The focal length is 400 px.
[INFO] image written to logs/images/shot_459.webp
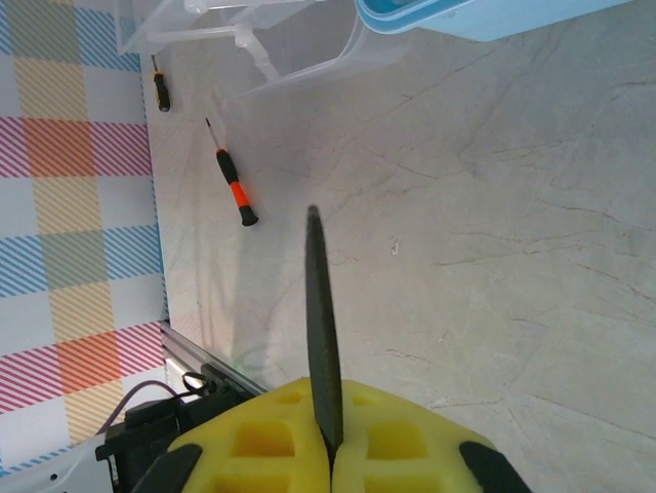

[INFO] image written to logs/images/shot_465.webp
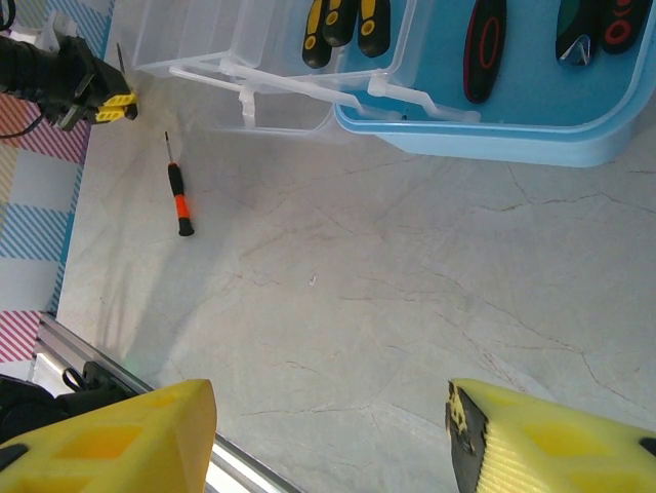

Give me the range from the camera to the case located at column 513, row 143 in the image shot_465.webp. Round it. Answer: 19 centimeters
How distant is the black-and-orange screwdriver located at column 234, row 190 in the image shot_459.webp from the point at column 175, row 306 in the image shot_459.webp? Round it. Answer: 32 centimeters
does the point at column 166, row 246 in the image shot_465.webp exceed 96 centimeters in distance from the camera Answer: nope
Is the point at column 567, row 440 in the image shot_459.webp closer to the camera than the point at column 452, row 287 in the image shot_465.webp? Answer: yep
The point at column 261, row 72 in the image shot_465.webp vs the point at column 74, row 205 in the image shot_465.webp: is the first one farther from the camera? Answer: nope
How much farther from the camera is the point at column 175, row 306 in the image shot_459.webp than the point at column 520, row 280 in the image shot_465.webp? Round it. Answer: 41 centimeters
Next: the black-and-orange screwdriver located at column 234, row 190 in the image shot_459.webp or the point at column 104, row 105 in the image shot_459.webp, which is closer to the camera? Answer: the black-and-orange screwdriver located at column 234, row 190 in the image shot_459.webp
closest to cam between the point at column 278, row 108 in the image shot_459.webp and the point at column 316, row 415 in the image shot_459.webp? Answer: the point at column 316, row 415 in the image shot_459.webp
